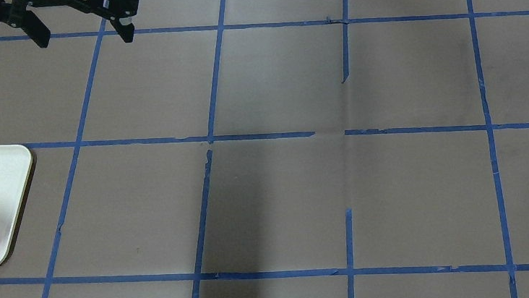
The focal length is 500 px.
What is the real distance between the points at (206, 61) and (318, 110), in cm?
24.1
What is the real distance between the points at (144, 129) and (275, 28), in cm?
31.1
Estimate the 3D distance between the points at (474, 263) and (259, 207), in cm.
35.4
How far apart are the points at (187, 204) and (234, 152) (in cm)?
11.7
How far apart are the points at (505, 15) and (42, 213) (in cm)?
90.4
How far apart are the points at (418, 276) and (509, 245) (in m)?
0.152
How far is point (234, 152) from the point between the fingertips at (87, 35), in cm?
37.9
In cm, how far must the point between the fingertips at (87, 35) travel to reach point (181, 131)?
38.0
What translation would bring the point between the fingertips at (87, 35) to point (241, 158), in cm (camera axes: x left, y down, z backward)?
-10.1, 14.2, -33.9
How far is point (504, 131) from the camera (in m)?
0.869
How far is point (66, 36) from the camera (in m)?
1.005
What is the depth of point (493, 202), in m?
0.819
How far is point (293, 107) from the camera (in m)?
0.910
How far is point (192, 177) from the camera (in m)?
0.867
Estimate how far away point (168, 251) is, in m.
0.813
